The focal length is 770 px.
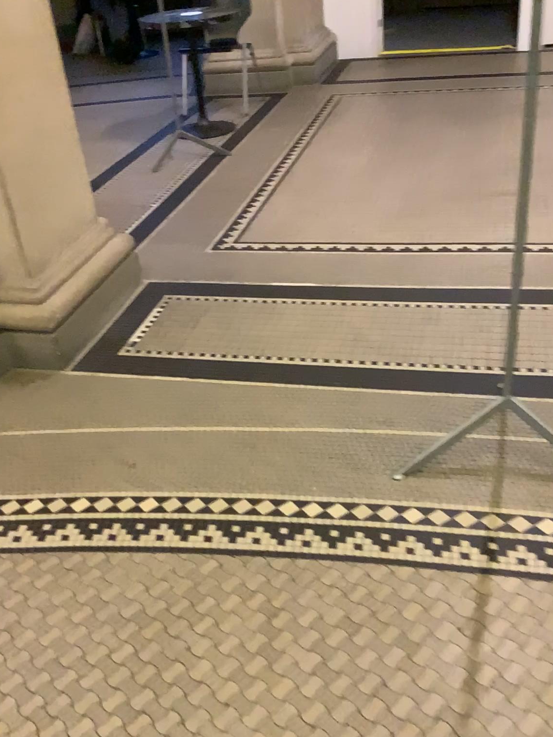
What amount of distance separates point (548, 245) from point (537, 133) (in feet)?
5.82

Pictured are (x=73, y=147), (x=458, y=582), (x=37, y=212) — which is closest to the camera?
(x=458, y=582)

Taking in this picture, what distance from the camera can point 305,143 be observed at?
192 inches

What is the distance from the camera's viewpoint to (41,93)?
2576 millimetres

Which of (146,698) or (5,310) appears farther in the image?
(5,310)

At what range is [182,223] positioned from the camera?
3786 mm

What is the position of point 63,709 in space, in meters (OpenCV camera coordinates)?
(-0.42, 0.67, 1.48)

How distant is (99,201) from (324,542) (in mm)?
2862

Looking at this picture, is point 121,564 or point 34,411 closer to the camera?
point 121,564

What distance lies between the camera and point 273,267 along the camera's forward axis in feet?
10.7

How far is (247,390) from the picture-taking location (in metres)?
2.43

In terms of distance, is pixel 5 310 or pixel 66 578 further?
pixel 5 310

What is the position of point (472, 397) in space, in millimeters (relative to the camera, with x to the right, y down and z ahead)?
(580, 86, 2271)

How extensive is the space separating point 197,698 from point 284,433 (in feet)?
2.89

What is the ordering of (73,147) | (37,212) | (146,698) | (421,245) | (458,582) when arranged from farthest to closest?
1. (421,245)
2. (73,147)
3. (37,212)
4. (458,582)
5. (146,698)

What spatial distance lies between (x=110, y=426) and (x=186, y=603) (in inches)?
30.9

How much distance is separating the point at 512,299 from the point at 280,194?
164cm

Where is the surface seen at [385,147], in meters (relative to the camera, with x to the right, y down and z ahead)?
(0.65, -1.31, 4.62)

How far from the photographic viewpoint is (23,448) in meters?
2.27

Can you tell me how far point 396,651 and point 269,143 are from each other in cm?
397

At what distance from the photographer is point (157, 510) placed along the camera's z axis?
6.46 ft

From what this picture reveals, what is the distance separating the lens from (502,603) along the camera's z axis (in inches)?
63.4

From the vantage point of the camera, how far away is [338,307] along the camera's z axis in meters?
2.89
